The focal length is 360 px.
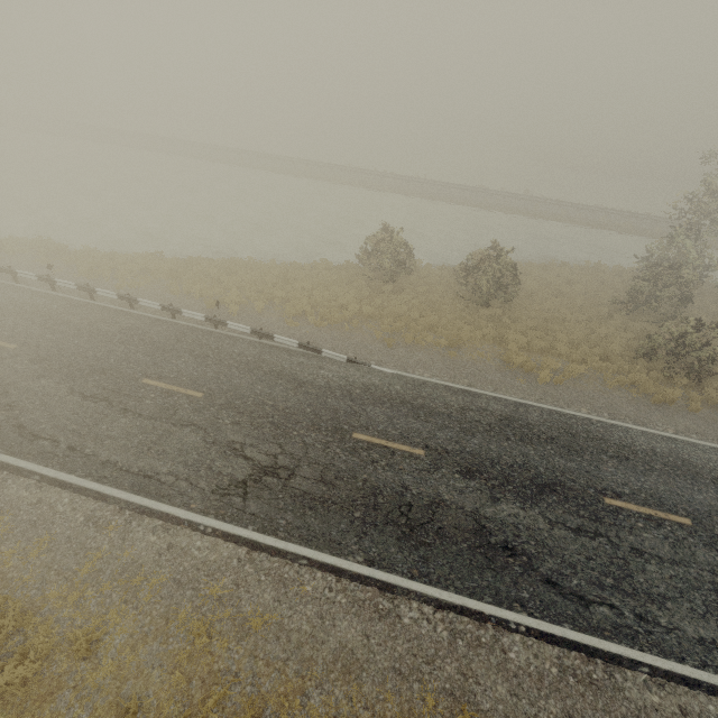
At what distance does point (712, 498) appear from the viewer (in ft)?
34.6

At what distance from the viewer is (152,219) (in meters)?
26.1

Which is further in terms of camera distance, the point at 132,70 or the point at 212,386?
the point at 132,70

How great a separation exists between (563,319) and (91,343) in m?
21.7

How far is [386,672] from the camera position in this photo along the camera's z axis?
23.1 feet

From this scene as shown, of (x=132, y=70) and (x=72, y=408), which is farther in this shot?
(x=132, y=70)

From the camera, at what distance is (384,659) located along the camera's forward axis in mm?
7184

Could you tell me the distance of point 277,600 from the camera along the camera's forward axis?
25.6 ft

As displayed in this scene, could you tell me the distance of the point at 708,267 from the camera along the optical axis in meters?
19.5

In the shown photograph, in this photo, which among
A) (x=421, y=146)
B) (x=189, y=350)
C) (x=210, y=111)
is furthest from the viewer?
(x=210, y=111)

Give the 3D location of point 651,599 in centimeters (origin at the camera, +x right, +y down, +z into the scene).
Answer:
(674, 555, 828)

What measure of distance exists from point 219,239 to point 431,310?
50.9 ft

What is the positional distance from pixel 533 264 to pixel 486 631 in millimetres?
21476

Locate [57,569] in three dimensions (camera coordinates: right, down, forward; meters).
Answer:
(-6.62, 4.62, 7.89)

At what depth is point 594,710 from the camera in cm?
686

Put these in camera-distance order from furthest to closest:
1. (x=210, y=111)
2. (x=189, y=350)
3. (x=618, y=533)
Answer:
(x=210, y=111)
(x=189, y=350)
(x=618, y=533)

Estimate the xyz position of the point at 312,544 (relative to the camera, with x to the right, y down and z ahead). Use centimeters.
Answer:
(-112, 445, 861)

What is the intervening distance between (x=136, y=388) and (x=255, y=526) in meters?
6.50

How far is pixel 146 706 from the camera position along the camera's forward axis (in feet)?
20.9

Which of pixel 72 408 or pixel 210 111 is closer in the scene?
pixel 72 408
